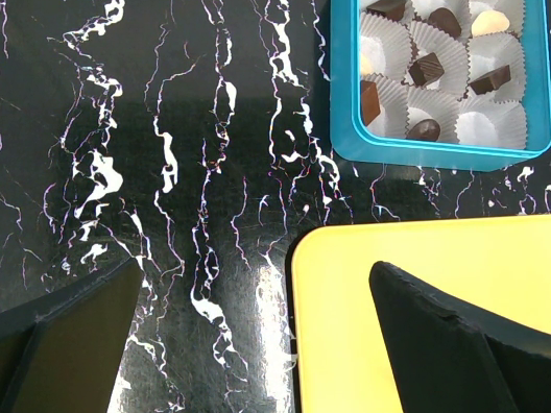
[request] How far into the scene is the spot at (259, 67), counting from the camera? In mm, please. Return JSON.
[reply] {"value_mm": 376}
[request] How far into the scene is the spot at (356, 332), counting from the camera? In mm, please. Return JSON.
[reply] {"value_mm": 354}
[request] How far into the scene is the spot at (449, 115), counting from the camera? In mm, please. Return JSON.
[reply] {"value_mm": 380}
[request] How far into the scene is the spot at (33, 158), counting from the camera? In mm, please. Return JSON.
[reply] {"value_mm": 322}
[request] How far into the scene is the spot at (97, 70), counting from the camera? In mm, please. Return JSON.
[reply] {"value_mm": 344}
